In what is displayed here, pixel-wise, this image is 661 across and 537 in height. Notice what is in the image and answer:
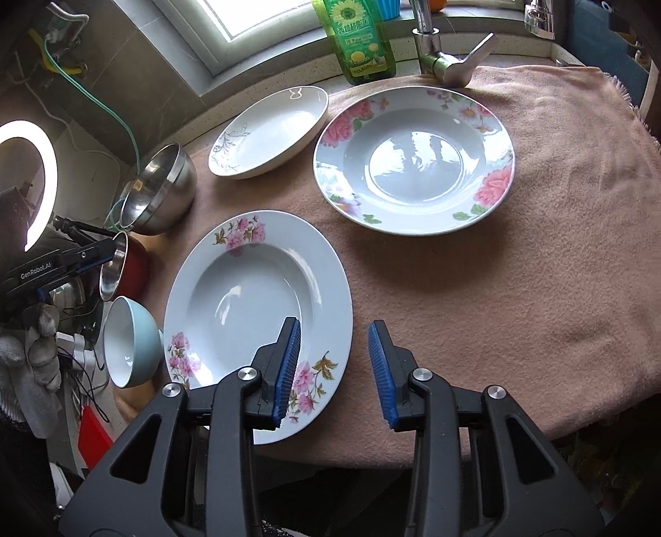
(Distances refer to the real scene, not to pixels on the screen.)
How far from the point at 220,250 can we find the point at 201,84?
47.2 centimetres

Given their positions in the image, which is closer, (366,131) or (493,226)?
(493,226)

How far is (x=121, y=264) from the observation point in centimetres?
30.6

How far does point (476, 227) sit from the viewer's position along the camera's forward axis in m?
0.18

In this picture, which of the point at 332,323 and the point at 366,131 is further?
the point at 366,131

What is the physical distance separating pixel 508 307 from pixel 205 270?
269 mm

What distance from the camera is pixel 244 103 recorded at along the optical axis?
0.44 m

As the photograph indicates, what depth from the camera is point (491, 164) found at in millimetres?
168

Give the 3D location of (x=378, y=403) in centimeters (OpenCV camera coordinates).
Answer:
(3.3, 10.2, 15.9)

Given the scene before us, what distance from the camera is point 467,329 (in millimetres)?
156

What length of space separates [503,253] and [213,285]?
0.26 metres

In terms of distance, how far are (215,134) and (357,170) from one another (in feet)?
1.38

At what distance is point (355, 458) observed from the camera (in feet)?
0.49

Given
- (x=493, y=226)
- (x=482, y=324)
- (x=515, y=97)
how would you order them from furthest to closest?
1. (x=515, y=97)
2. (x=493, y=226)
3. (x=482, y=324)

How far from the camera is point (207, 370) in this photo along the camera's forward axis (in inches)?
7.70

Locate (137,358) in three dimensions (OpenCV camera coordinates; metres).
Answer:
(-0.197, 0.099, 0.187)

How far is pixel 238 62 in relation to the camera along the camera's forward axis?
43.0cm

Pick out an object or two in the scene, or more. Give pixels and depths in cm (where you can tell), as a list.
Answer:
- tap (437, 54): 22.8 cm
- pink-flowered soup plate (247, 298): 22.1 cm
- smaller steel bowl (113, 264): 29.8 cm
- light blue bowl (127, 343): 23.7 cm
- rose-patterned plate (413, 161): 21.5 cm
- green soap bottle (357, 37)
